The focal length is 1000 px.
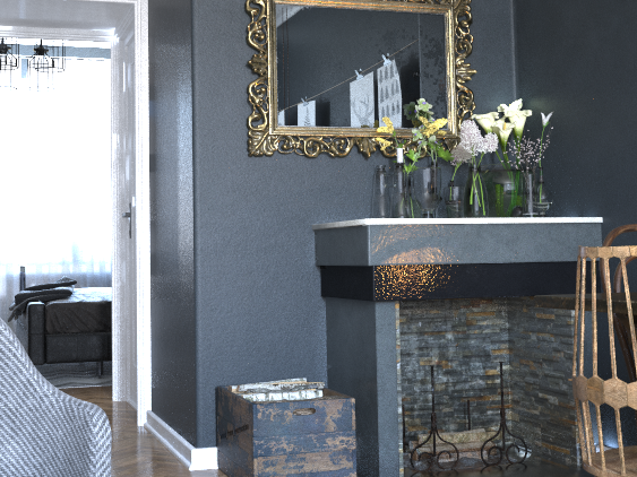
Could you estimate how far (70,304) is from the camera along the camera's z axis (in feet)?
22.4

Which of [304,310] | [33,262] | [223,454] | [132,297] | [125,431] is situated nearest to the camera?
[223,454]

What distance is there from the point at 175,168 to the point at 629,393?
2742 mm

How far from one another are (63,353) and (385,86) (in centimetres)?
338

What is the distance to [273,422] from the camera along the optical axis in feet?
11.6

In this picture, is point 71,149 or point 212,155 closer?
point 212,155

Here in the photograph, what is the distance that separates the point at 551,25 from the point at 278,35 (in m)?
1.17

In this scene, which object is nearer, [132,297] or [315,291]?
[315,291]

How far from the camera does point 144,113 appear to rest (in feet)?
16.8

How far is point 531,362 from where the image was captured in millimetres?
4295

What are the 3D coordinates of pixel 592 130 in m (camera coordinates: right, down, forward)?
(1.09, -0.43, 4.02)

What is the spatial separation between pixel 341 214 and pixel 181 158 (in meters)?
0.73

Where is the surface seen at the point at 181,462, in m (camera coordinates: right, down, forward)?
(-0.56, 0.92, 4.17)

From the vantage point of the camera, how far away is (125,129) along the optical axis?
5.97 metres

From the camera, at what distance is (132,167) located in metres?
5.85

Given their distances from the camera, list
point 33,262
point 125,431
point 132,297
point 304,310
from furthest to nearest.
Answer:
point 33,262 → point 132,297 → point 125,431 → point 304,310

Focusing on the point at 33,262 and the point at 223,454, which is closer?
the point at 223,454

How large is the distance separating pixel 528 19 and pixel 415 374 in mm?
1644

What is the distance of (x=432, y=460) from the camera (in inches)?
155

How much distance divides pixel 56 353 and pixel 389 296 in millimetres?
3606

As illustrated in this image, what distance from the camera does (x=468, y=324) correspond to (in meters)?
4.41

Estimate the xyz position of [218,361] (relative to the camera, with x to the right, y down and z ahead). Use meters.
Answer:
(-0.40, 0.50, 4.09)

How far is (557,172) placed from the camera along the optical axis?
14.0 ft
